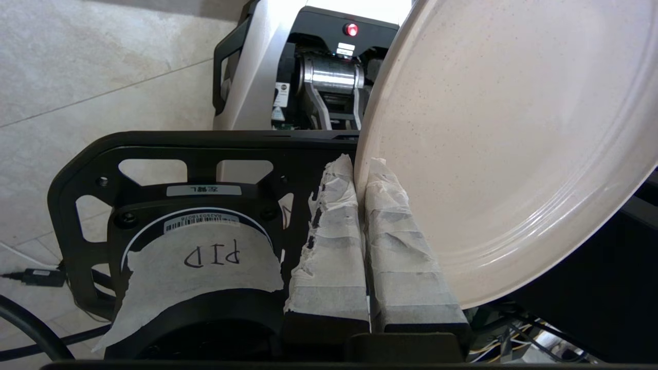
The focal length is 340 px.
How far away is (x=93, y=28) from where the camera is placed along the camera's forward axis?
2.633 feet

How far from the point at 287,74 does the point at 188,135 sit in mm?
663

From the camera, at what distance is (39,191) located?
0.98m

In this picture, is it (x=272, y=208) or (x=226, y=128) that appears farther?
(x=226, y=128)

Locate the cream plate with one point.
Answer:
(504,144)

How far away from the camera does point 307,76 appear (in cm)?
84.2

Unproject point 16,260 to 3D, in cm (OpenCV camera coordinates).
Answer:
(-101.9, 22.9, 107.8)

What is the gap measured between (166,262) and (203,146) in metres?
0.07

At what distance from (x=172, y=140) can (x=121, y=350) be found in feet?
0.36

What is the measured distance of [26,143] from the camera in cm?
89.4

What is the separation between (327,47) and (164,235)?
0.70 m

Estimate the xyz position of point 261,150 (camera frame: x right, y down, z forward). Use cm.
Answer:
(-4.2, -2.4, 20.6)

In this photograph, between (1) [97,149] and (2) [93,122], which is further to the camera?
(2) [93,122]

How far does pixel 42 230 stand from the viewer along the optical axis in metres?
1.05

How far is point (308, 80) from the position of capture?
846 mm

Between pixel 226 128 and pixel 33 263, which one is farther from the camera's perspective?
pixel 33 263

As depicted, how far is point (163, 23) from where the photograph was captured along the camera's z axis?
0.85m

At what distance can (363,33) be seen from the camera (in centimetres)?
78.0
